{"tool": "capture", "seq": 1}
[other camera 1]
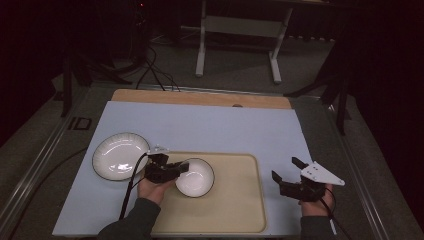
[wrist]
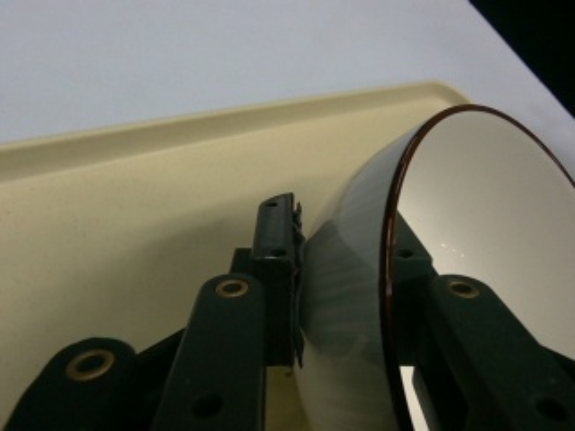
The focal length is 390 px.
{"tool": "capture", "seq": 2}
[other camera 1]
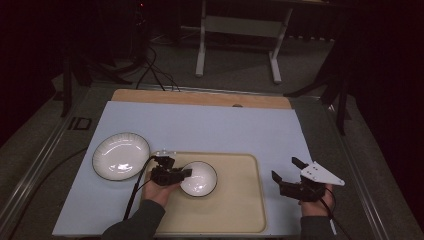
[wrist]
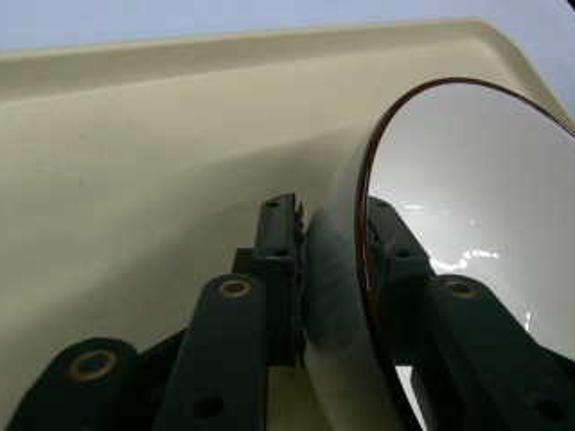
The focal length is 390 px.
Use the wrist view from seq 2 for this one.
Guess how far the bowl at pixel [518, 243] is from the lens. 16.0 centimeters
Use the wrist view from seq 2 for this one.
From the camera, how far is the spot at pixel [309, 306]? 8.6 centimeters
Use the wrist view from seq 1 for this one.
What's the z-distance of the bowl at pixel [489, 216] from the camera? 17.0 centimeters
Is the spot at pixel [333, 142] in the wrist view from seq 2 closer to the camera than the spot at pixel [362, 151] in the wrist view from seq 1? yes
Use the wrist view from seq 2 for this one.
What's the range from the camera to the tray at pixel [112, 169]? 11.9 centimeters
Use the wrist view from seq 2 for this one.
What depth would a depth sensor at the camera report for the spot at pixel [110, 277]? 10.6 centimeters
